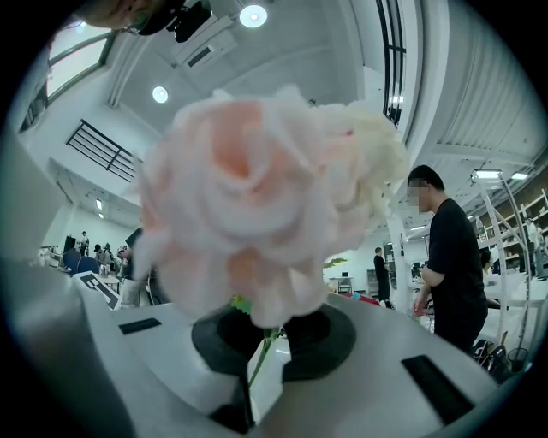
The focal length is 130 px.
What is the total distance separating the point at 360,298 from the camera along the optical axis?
1.33m

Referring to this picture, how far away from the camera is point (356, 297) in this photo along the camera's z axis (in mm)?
1330
